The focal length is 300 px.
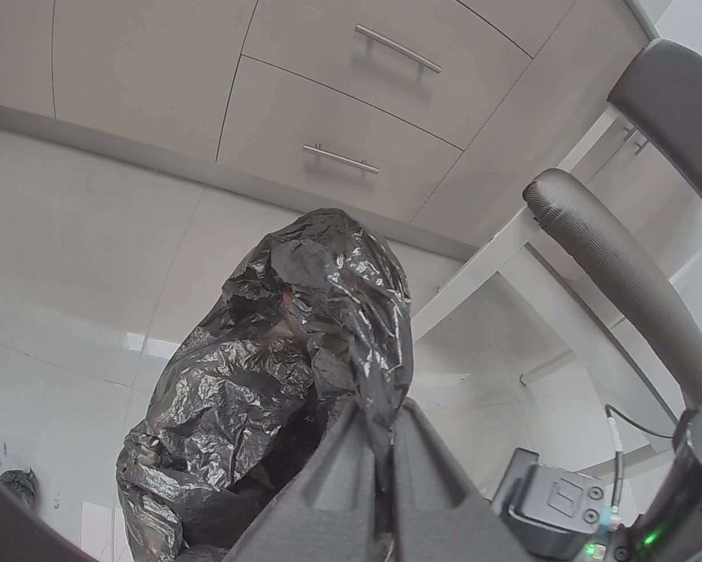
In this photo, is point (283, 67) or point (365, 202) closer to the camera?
point (283, 67)

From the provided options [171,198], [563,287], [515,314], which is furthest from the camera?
[515,314]

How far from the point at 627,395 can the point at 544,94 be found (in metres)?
0.527

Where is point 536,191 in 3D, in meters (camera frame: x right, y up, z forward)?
(0.159, 0.074, 0.216)

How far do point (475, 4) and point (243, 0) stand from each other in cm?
35.1

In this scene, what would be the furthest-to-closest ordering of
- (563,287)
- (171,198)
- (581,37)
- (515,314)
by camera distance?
1. (515,314)
2. (171,198)
3. (581,37)
4. (563,287)

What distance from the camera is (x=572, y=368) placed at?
2.772 feet

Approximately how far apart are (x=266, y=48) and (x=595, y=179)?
808 millimetres

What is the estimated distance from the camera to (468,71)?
39.7cm

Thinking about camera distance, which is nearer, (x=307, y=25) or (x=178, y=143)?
(x=307, y=25)

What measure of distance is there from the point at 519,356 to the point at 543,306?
604 millimetres

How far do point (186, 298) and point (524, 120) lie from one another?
718 millimetres

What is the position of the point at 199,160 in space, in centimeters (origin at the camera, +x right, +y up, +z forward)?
(-32.8, 24.6, 56.3)

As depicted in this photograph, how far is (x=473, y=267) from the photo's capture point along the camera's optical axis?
0.959 feet

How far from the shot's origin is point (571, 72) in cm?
37.5

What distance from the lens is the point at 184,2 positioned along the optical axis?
0.287m

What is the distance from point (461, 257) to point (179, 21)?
878 millimetres

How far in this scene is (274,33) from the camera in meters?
0.346

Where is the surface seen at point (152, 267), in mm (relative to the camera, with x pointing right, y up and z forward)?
(-354, 16, 476)

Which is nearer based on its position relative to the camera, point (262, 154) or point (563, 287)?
point (563, 287)

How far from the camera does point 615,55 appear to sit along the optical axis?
328 mm

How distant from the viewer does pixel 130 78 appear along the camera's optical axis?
368mm

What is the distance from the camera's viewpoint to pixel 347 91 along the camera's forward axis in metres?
0.431
